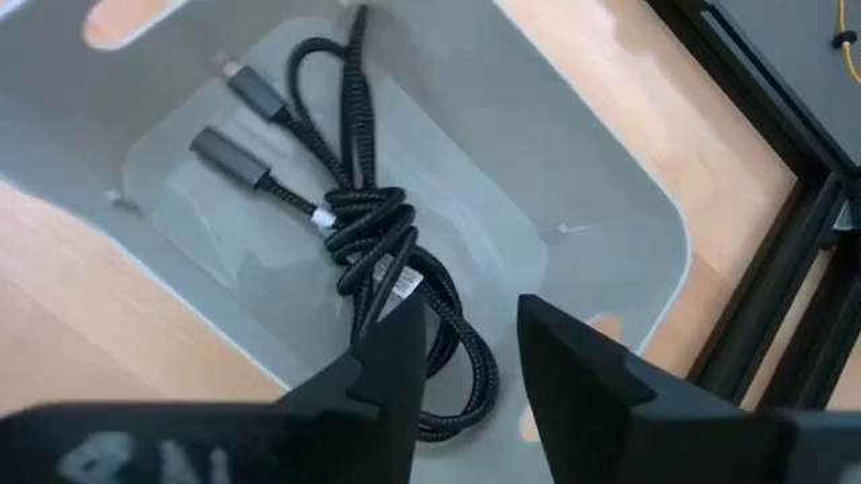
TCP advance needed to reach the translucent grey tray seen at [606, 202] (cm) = 9
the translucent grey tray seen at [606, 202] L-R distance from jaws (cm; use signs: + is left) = -7
